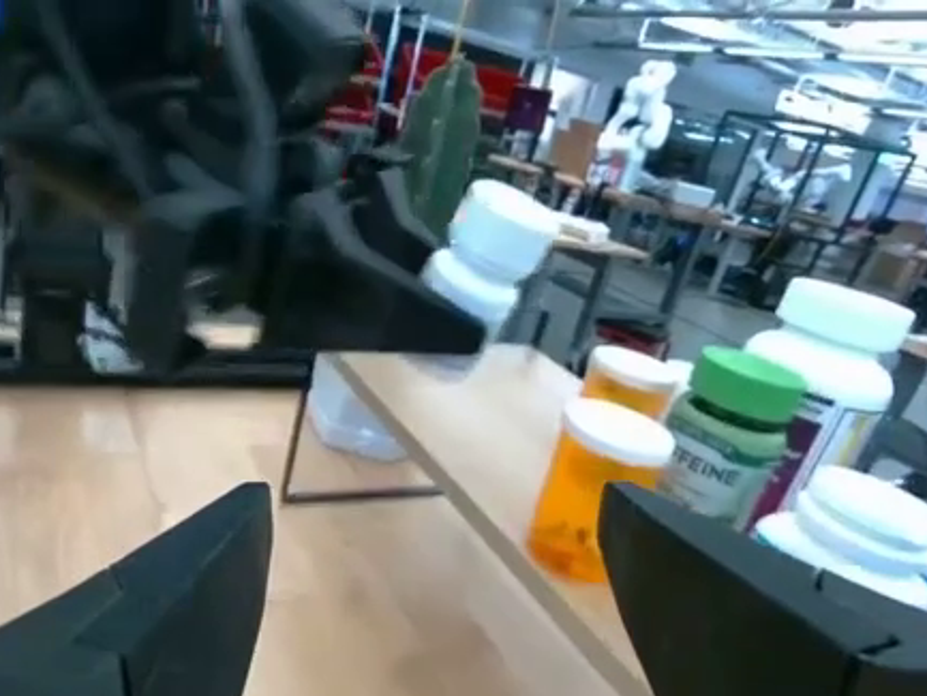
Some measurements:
**Assuming the lens faces north, is the orange bottle seen at [613, 448] west or east of the white ribbed cap seen at [838, 311]?**
west

**To crop the orange bottle seen at [613, 448] out of the photo while keeping the white ribbed cap seen at [838, 311], which edge should you trim from: bottom or top?**
bottom

**If the gripper sweeps from the far left of the camera view to the far right, does it pass the orange bottle seen at [613, 448] after or before passing its current position?**
after

